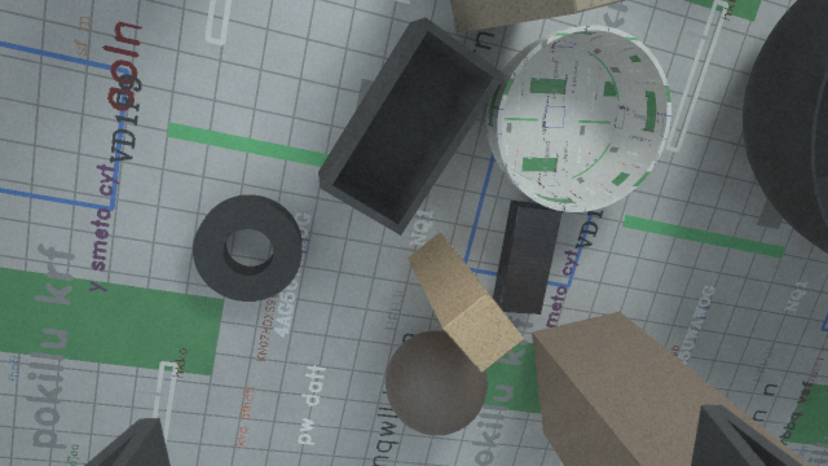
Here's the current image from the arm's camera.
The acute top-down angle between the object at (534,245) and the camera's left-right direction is 82 degrees.
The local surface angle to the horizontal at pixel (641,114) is 81 degrees.
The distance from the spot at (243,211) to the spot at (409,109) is 12.7 cm.
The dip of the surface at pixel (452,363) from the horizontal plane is 51 degrees.
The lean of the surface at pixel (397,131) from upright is 90 degrees.
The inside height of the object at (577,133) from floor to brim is 4.9 cm.
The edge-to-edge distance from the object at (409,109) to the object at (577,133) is 0.4 cm.
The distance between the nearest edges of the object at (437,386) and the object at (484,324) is 1.8 cm.
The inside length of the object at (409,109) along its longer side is 10.4 cm.
